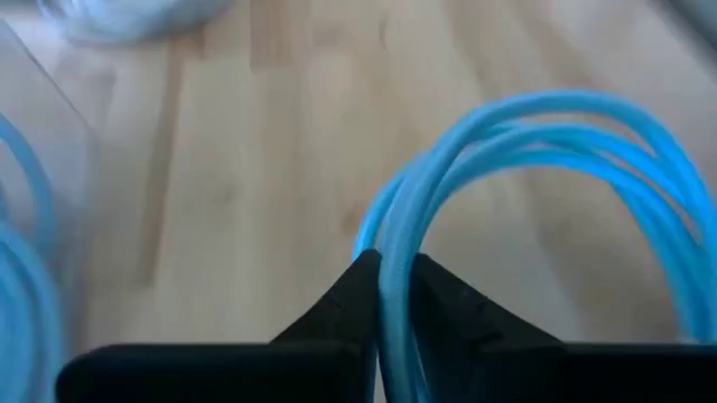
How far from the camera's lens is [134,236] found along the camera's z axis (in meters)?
0.170

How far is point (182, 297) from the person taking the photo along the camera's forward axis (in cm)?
15.5

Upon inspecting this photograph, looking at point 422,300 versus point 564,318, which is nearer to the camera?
point 422,300

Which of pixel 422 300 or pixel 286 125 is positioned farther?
pixel 286 125

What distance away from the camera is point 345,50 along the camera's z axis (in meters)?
0.226

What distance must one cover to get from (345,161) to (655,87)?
0.588 feet

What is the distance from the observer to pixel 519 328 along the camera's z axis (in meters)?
0.063

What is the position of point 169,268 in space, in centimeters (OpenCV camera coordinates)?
(-8.6, 2.8, 16.2)

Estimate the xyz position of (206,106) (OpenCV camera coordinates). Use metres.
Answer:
(-0.089, -0.056, 0.208)

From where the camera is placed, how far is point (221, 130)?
0.653 feet

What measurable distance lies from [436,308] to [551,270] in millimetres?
103

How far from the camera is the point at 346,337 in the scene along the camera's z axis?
0.060 meters

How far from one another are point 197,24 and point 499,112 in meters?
0.226

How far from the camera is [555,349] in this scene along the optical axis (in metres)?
0.038

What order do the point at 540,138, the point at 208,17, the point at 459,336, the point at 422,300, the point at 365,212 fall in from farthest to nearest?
the point at 208,17 → the point at 365,212 → the point at 540,138 → the point at 422,300 → the point at 459,336

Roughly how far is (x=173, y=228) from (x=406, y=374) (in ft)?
0.452

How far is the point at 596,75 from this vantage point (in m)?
0.207

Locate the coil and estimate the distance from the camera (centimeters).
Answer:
[388,242], 9.1 centimeters
